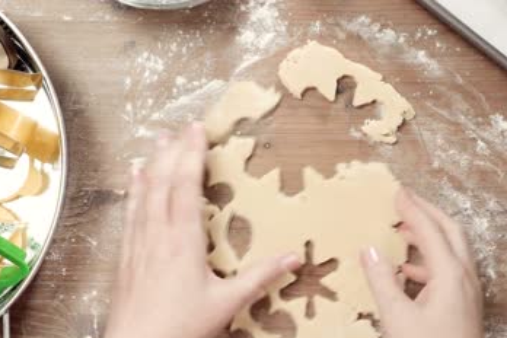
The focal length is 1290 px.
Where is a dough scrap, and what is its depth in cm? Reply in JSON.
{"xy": [327, 82], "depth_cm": 108.9}
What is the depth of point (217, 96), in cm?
109.2
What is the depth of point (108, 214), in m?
1.092
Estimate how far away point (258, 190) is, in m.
1.085
